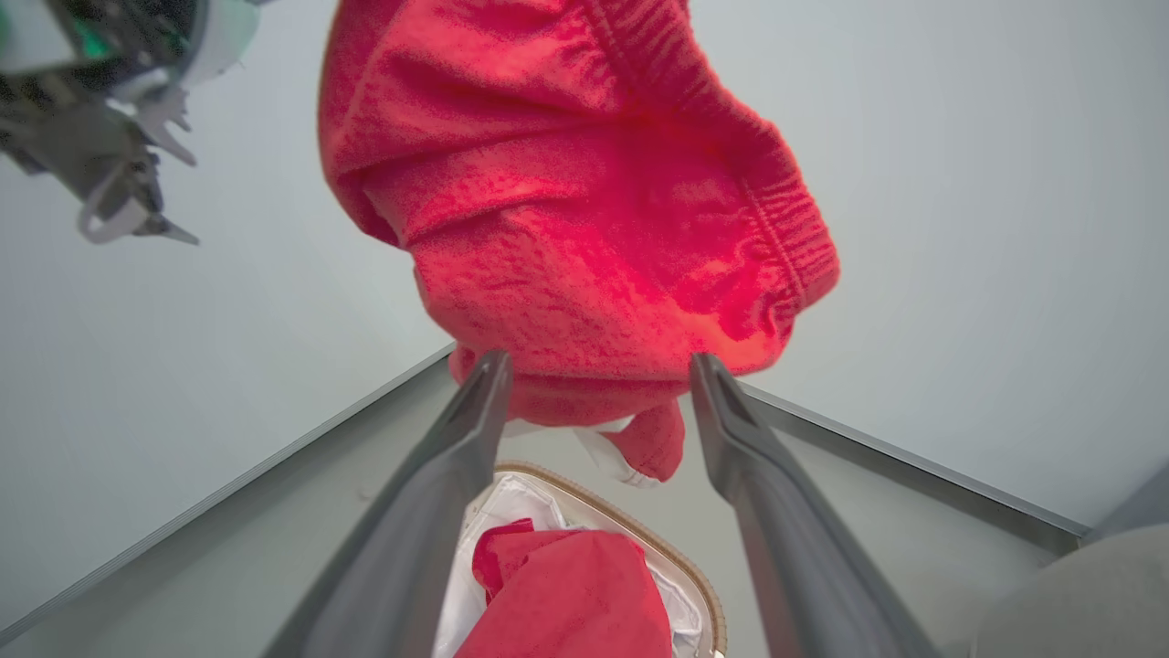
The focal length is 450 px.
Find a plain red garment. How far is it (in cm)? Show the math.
Pixel: (545, 152)
Opposite edges: (421, 293), (727, 92)
Size in the image = √((727 - 421)² + (293 - 92)²) = 366 px
True size ≈ 10.0 cm
Distance from the camera = focal length × true size / size in the image = 450 × 10.0 / 366 = 12.3 cm
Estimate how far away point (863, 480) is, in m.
0.678
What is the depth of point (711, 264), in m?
0.147
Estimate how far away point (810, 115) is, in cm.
50.2
